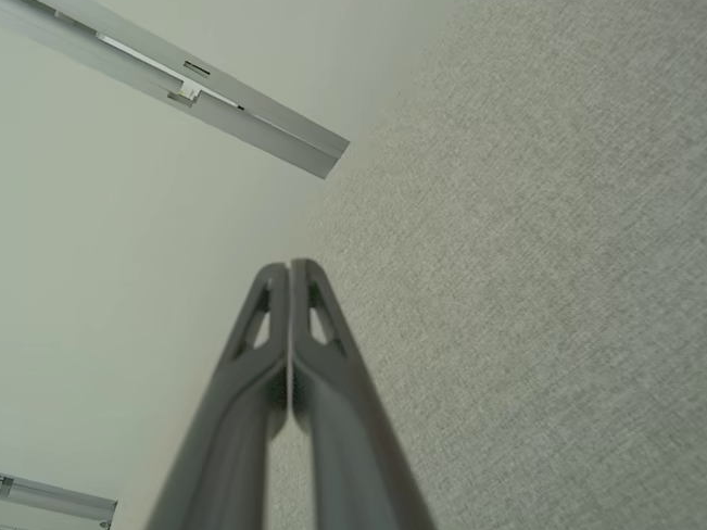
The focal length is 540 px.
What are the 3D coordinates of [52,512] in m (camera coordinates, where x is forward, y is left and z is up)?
(1.206, 0.711, -0.593)

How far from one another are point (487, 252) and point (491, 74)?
0.366 ft

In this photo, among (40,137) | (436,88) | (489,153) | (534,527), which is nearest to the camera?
(534,527)

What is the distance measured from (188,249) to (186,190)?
11.3 centimetres

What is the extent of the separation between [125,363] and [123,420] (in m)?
0.178

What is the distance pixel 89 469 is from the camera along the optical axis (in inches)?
46.71

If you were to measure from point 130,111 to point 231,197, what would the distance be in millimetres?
200

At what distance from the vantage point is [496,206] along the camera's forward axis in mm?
253

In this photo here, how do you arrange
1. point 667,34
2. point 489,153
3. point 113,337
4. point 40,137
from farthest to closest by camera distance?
point 113,337 > point 40,137 > point 489,153 > point 667,34

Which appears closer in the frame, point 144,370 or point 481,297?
point 481,297

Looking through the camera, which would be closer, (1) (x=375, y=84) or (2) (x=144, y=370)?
(1) (x=375, y=84)

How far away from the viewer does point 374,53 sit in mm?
718

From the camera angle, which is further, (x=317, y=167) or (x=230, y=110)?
(x=317, y=167)

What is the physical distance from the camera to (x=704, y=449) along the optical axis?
0.159 m

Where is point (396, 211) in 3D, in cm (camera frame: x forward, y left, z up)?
(32.3, -2.5, 3.2)

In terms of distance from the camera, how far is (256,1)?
2.125ft

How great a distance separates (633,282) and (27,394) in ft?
3.744

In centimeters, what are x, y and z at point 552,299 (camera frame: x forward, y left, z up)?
(21.2, -7.3, -1.2)

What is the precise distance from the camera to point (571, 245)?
214 mm

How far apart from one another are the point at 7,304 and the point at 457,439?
0.918m

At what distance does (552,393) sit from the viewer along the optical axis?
199 millimetres

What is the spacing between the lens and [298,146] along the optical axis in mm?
789

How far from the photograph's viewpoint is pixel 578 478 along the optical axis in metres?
0.183
